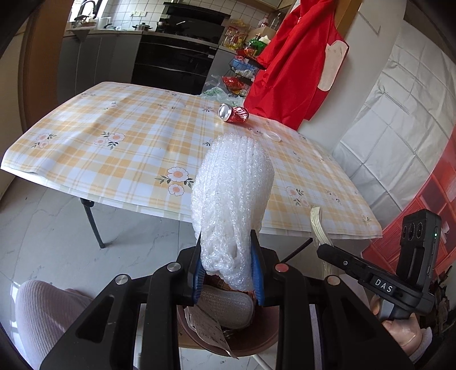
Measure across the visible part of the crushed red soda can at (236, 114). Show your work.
Real size ≈ 10.8 cm
Opposite edges: (217, 111), (249, 117)
Apparent size = sqrt((249 - 217)^2 + (117 - 111)^2) = 33 px
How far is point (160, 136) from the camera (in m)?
0.368
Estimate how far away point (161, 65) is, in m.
1.546
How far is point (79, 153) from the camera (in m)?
0.245
